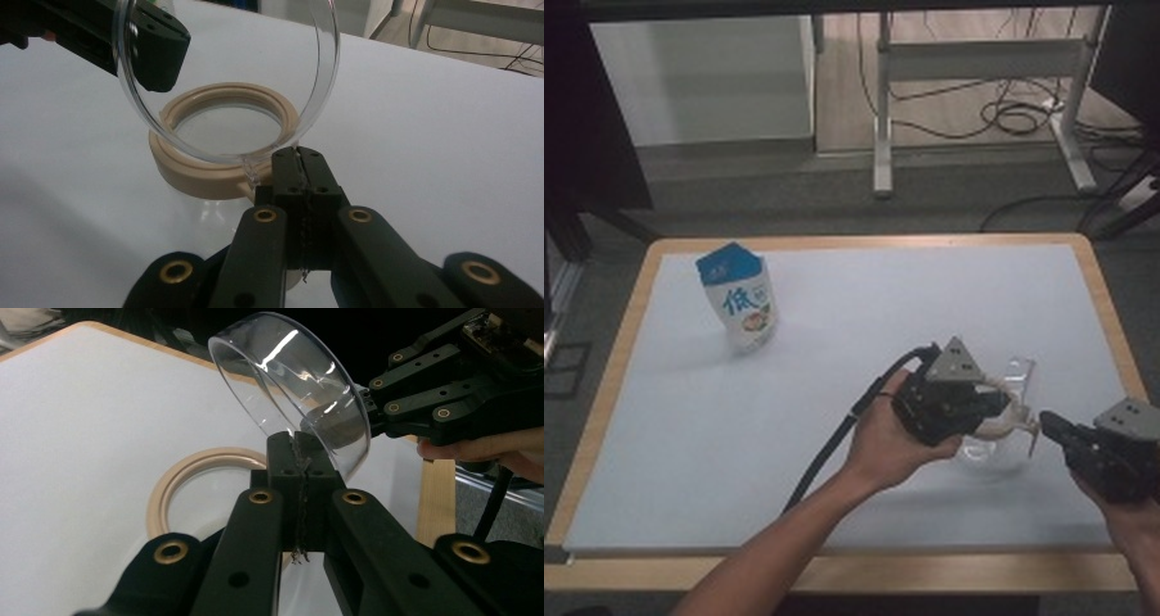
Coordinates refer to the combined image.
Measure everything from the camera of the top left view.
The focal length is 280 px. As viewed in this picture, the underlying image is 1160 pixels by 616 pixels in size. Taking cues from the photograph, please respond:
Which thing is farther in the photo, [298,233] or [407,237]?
[407,237]

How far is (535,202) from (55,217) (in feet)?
1.25

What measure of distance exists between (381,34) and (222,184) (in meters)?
2.15

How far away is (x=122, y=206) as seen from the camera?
0.22 meters

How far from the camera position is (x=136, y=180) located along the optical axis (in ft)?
0.79

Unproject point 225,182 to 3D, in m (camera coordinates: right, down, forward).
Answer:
(-0.020, 0.013, 0.122)

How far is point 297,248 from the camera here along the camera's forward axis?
0.261ft

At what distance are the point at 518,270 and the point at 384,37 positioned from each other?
2029 mm

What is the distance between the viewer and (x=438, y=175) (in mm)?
243

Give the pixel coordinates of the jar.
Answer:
(221,137)

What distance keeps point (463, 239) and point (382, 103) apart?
16.8 cm

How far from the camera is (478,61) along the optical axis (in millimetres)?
1726

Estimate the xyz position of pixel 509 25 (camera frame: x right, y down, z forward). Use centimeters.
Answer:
(111.1, -60.3, 129.9)

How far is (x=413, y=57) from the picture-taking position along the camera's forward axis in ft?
1.30

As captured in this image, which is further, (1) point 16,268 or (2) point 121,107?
(2) point 121,107

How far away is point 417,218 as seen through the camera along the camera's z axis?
0.700 ft

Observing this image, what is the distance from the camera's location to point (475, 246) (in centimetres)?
19.7
